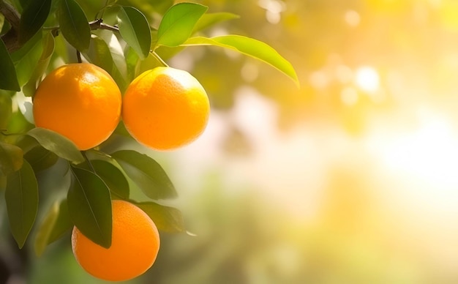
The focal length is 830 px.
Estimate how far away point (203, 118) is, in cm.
70.2
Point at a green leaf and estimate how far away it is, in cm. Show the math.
Location: (248, 50)
Endpoints: (186, 40), (292, 65)
Size in pixels = sqrt((292 - 186)^2 + (65 - 40)^2) = 109 px
Physical size ≈ 9.7 cm
Depth = focal length * physical size / size in pixels = 830 * 9.7 / 109 = 73.9 cm
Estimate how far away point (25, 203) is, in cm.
68.6
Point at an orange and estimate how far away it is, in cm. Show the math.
Location: (78, 104)
Endpoints: (36, 89), (119, 118)
Size in pixels = sqrt((119 - 36)^2 + (118 - 89)^2) = 88 px
Physical size ≈ 7.0 cm
Depth = focal length * physical size / size in pixels = 830 * 7.0 / 88 = 66.0 cm
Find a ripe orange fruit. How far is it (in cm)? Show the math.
Location: (122, 247)
Endpoints: (83, 267), (155, 225)
Size in pixels = sqrt((155 - 83)^2 + (267 - 225)^2) = 83 px
Physical size ≈ 7.2 cm
Depth = focal length * physical size / size in pixels = 830 * 7.2 / 83 = 72.0 cm
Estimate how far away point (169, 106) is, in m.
0.680
